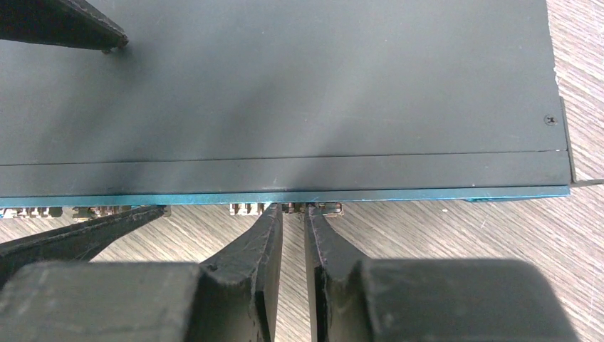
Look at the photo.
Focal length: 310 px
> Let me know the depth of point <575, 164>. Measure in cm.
~17.8 centimetres.
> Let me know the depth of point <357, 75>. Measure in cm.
~14.7 centimetres.
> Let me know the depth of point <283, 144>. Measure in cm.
~14.4 centimetres.
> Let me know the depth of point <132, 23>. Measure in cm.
~15.6 centimetres.
